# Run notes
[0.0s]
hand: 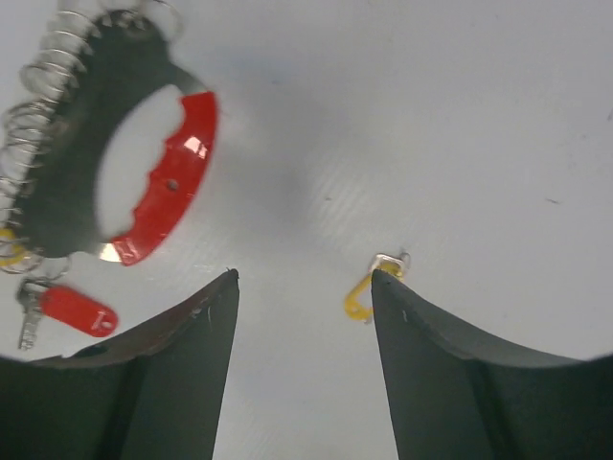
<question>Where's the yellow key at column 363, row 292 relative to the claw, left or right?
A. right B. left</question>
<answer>A. right</answer>
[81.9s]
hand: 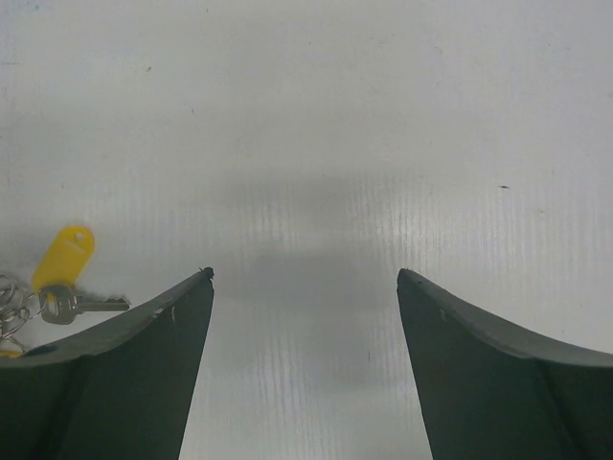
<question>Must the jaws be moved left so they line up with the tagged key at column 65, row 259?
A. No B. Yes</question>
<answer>B. Yes</answer>
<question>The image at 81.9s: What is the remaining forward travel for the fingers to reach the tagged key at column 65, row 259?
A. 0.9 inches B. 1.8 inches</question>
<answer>B. 1.8 inches</answer>
